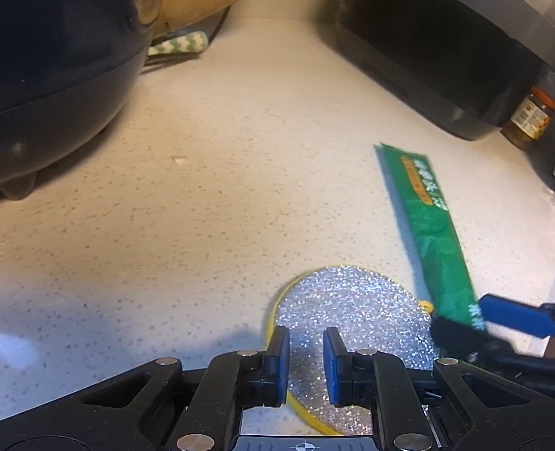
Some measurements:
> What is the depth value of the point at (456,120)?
Somewhere near 450mm.
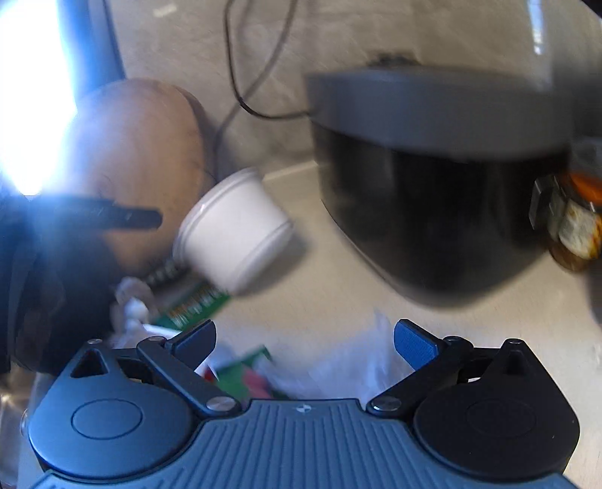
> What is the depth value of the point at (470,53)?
Somewhere near 341mm.
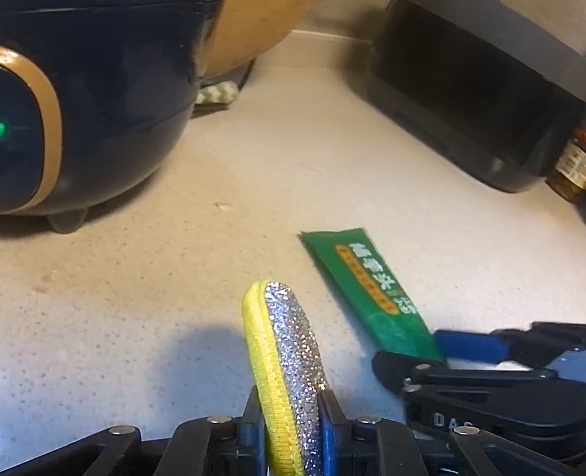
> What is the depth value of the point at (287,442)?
Somewhere near 108mm.
